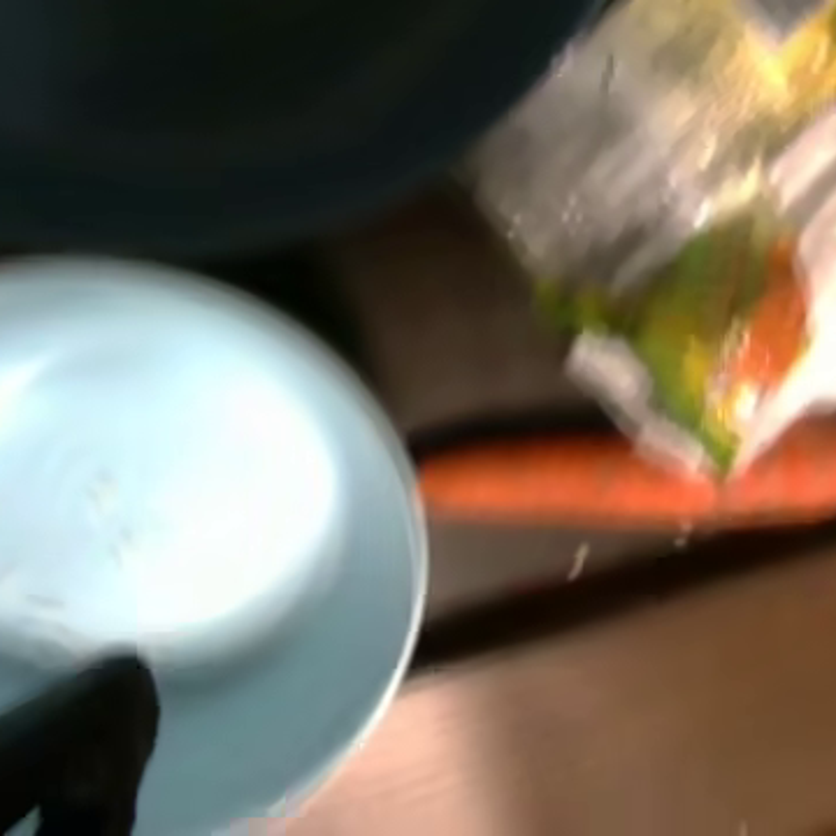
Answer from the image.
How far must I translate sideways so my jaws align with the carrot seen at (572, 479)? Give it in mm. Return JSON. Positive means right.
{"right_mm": 15}

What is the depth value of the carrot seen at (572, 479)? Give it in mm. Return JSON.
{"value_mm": 192}

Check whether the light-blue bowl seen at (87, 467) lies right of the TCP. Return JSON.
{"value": false}

